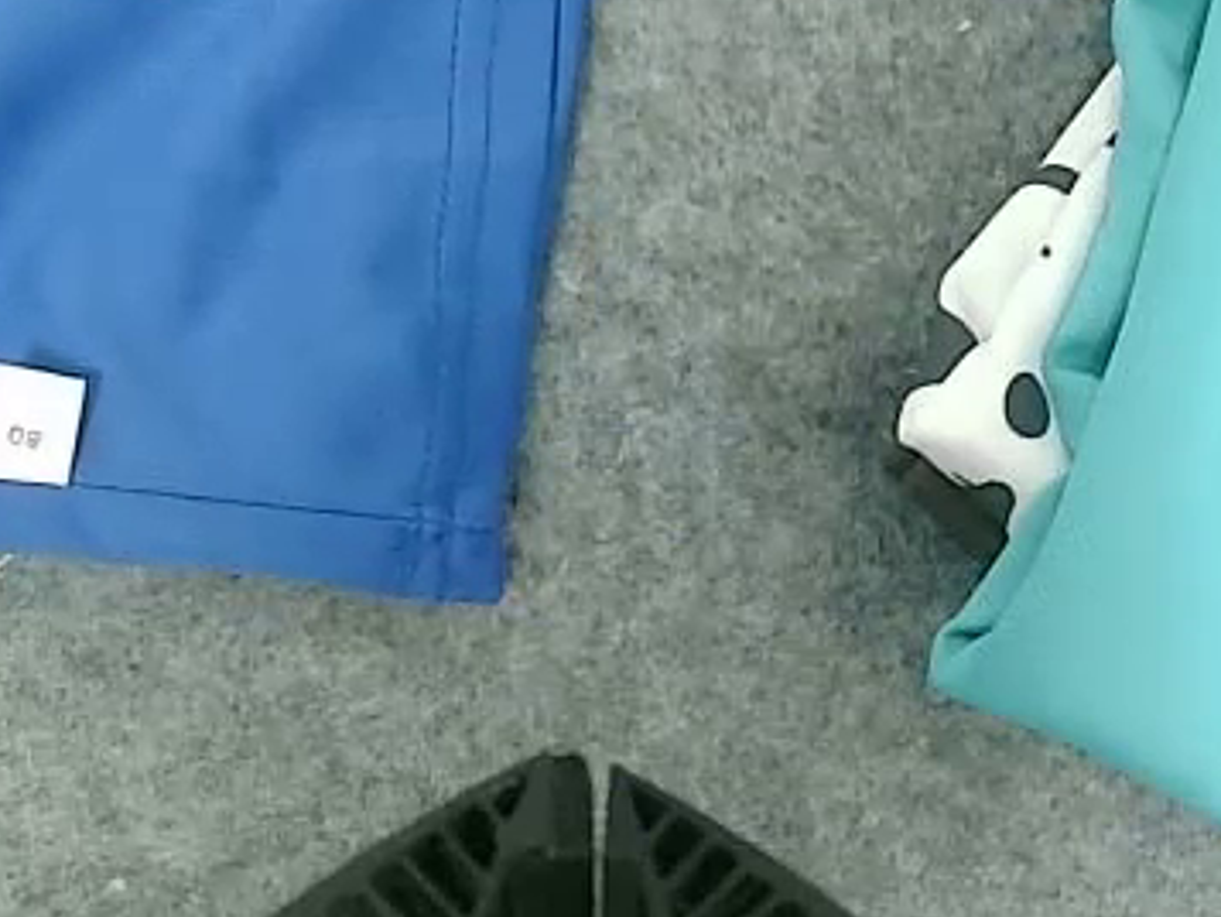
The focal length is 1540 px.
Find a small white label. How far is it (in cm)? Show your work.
Position in the image: (29, 412)
Edges: (16, 480), (35, 372)
Size in pixels = √((35 − 16)² + (480 − 372)²) = 110 px
Real size ≈ 1.6 cm
Depth = focal length × real size ÷ size in pixels = 1540 × 1.6 ÷ 110 = 22.4 cm
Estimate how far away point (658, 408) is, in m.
0.263
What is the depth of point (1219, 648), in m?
0.228
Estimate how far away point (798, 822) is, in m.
0.267
